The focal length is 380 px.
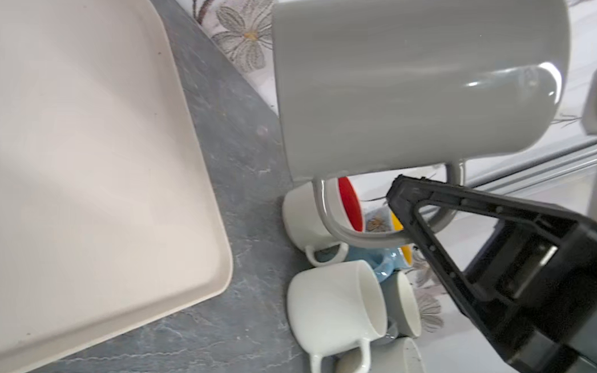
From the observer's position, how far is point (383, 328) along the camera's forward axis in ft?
1.373

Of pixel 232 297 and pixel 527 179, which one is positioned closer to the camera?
pixel 232 297

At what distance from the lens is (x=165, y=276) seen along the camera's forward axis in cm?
27.3

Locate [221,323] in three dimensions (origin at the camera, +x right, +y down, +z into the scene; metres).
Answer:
(-0.066, 0.111, 0.315)

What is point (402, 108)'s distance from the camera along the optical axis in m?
0.168

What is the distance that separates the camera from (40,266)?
197 millimetres

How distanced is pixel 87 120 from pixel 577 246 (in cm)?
29.0

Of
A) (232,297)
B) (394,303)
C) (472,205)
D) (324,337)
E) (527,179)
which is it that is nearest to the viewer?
(472,205)

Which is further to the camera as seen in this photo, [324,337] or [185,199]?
[324,337]

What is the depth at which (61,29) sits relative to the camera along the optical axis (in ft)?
0.896

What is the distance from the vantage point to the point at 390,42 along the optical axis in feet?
0.542

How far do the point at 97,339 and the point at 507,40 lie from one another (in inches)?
9.30

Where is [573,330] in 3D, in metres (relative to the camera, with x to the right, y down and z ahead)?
(0.110, 0.055, 0.157)

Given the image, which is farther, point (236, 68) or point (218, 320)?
point (236, 68)

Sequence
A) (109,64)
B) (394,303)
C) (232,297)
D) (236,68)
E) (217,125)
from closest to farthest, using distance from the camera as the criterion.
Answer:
1. (109,64)
2. (232,297)
3. (217,125)
4. (394,303)
5. (236,68)

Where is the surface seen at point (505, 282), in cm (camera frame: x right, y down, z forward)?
(9.8, 4.4, 18.7)

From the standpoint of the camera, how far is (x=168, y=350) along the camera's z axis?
0.255 meters

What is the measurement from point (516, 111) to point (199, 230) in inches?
9.67

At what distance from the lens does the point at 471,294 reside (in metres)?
0.188

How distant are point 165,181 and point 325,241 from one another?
22.6 centimetres

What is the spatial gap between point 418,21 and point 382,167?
2.24 inches

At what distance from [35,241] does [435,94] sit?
213mm

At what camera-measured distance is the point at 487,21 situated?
6.50 inches
